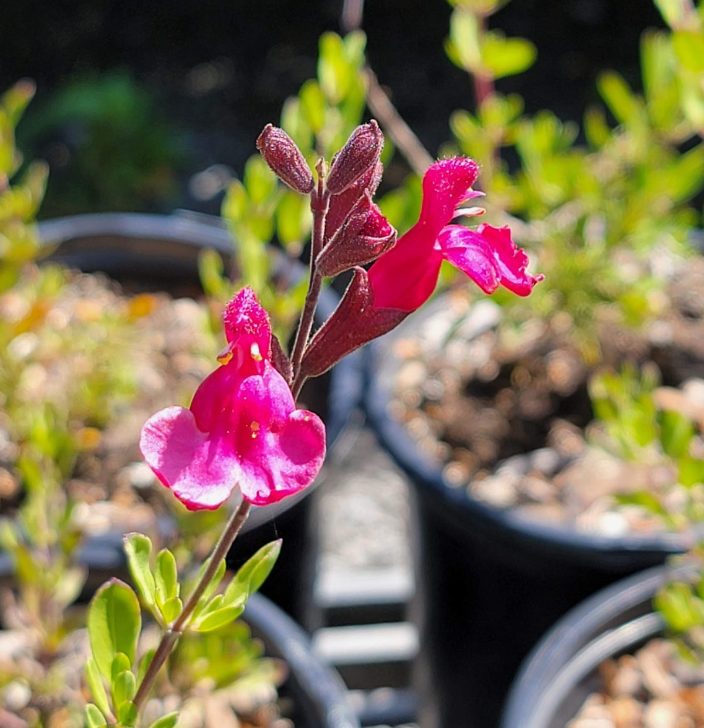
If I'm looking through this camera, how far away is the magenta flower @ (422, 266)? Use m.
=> 0.187 meters.
